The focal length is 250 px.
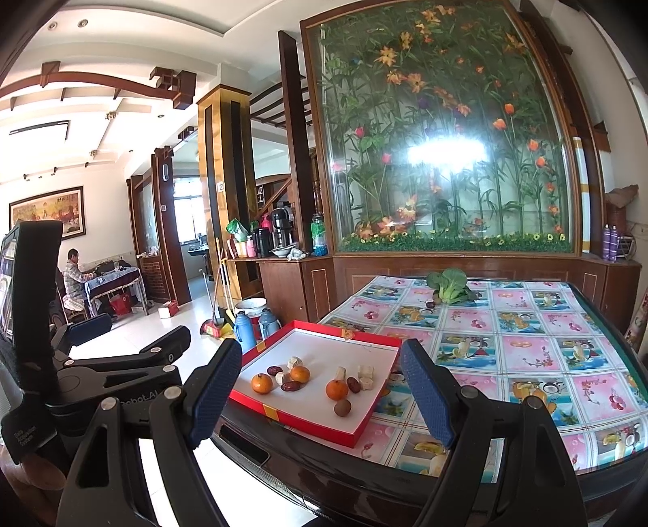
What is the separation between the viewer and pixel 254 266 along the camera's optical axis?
232.4 centimetres

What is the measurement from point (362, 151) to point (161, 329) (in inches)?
107.19

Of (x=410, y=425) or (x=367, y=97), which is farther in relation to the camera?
(x=367, y=97)

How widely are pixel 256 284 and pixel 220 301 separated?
424mm

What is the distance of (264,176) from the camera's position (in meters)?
5.591

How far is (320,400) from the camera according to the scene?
0.339m

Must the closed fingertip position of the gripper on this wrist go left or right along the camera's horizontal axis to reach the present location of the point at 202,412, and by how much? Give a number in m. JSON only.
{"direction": "left", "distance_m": 0.042}

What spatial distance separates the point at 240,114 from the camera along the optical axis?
2045mm

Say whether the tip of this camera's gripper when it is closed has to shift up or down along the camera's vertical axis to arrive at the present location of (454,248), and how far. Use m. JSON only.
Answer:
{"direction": "up", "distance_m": 0.197}

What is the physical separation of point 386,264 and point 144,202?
4.226 metres

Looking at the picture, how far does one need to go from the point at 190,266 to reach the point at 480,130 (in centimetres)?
444.1

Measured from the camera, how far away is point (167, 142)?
2.705m

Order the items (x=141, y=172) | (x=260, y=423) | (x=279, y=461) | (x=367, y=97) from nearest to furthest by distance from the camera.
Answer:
(x=279, y=461)
(x=260, y=423)
(x=367, y=97)
(x=141, y=172)

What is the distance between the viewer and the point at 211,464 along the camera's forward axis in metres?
0.826

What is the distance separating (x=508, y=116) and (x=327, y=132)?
1273 millimetres

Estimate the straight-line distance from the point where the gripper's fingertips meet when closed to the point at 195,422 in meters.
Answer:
0.079

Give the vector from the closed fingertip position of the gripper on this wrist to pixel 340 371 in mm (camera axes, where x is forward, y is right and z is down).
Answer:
(246, 30, 117)

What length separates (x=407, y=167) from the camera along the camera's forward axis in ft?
4.627

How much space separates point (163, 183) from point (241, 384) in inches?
143.58

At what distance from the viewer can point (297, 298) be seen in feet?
5.917

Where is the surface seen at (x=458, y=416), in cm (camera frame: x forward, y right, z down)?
(6.6, 4.7, 4.9)

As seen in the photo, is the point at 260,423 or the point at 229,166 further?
the point at 229,166

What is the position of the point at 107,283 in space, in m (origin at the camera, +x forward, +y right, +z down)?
(2.374, -2.802, 0.115)

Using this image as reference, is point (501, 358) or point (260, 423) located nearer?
point (260, 423)

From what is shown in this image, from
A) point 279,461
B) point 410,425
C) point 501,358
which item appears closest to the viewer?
point 279,461

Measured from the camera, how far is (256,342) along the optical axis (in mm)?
1900

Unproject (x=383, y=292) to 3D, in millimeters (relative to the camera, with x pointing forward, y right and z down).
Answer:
(789, 202, 60)
